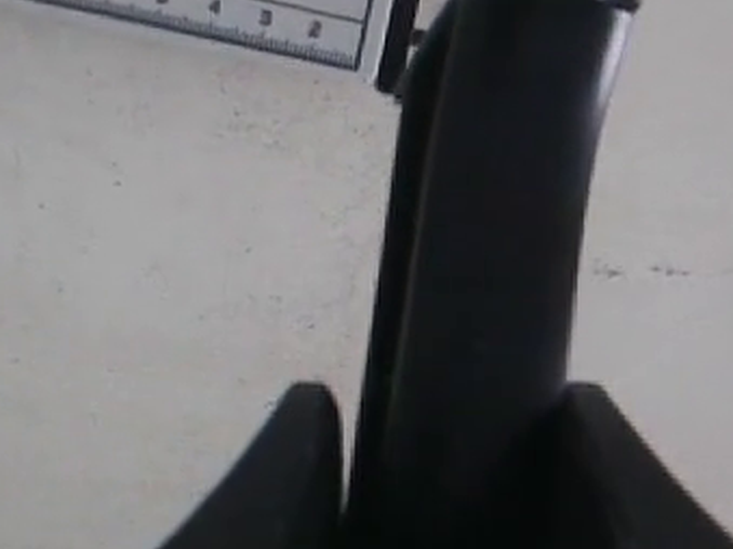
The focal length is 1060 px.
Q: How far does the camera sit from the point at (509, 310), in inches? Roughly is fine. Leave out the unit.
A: 4
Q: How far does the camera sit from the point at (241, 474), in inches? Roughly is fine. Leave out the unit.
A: 4
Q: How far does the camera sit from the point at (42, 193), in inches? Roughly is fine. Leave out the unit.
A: 10
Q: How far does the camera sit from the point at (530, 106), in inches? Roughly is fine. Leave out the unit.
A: 4
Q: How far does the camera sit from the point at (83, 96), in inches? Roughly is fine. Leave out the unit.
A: 10
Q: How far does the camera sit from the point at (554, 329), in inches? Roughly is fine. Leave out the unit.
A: 4
